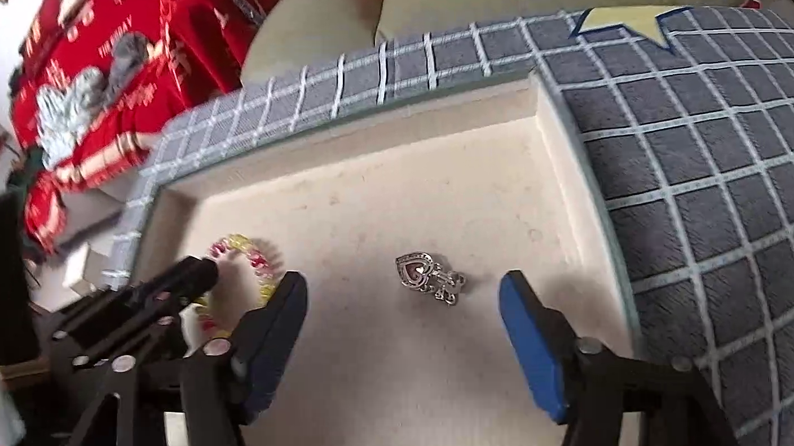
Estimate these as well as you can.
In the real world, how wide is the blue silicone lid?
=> I can't answer that: there isn't a blue silicone lid in the photo.
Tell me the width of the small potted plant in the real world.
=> I can't answer that: there isn't a small potted plant in the photo.
